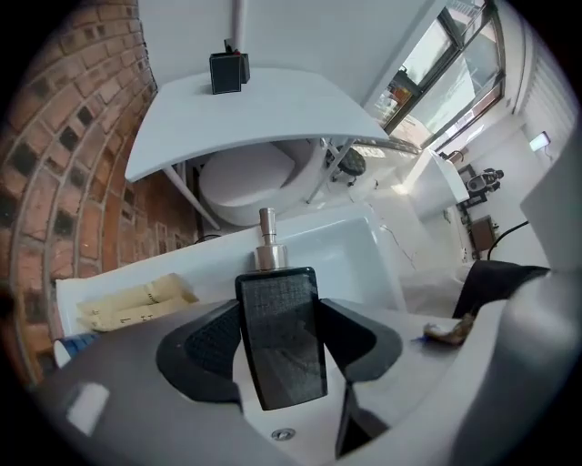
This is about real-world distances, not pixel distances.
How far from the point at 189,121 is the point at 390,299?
539mm

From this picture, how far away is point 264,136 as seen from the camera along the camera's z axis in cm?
25.6

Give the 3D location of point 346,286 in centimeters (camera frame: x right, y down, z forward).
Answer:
(6.9, 7.3, 16.6)

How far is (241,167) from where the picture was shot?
2.042 ft

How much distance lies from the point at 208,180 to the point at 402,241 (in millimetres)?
1836

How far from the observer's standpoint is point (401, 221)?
1.40 m

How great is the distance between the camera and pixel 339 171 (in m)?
1.25

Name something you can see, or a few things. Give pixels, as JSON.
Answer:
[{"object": "dark soap dispenser", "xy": [278, 313]}, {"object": "beige tube", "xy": [135, 303]}]

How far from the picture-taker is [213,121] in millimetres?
244

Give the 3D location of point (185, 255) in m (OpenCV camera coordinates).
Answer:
(-0.115, 0.026, 0.125)

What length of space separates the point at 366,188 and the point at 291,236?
1563mm

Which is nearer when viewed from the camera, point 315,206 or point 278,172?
point 278,172

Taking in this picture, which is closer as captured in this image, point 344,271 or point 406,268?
point 344,271

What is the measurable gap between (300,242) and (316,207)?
1042 millimetres

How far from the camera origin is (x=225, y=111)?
0.860 ft

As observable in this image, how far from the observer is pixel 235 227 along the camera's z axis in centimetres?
94.8

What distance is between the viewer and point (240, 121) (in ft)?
0.84

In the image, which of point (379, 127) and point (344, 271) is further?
point (379, 127)
